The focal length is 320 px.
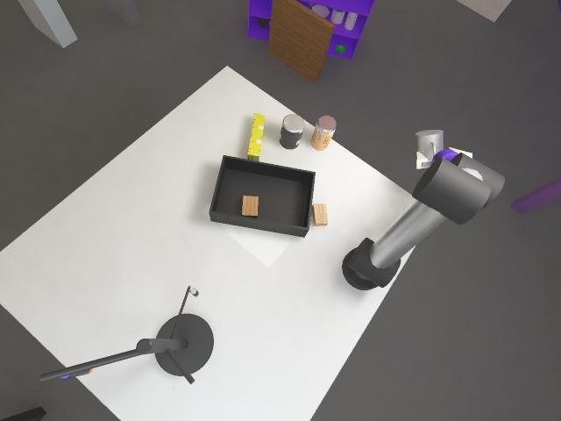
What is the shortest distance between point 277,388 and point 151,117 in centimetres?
184.9

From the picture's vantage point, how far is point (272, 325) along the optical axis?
0.914 meters

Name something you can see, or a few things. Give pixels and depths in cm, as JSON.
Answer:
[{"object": "can", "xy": [291, 132], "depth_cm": 104.1}, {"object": "box", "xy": [256, 137], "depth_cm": 108.9}, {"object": "block", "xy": [319, 215], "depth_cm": 103.2}]

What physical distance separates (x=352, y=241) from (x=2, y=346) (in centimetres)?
173.0

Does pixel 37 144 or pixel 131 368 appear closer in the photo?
pixel 131 368

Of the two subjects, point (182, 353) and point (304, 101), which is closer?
point (182, 353)

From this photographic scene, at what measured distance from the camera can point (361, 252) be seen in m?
0.873

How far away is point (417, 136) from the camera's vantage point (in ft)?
3.537

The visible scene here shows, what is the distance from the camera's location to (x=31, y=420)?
135.4 centimetres

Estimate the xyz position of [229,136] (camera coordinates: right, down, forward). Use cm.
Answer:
(-18.1, -26.2, 113.3)

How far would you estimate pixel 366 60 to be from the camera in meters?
2.518

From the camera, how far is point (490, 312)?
1.872 meters

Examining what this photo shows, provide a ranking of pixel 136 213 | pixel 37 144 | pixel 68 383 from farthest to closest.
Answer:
pixel 37 144 → pixel 68 383 → pixel 136 213

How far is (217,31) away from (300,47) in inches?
28.10

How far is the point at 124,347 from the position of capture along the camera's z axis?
851 mm

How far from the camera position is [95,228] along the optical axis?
0.959m

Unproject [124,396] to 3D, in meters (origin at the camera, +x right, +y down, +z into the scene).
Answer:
(-0.394, 0.469, 0.811)

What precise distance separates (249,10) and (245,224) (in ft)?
6.376
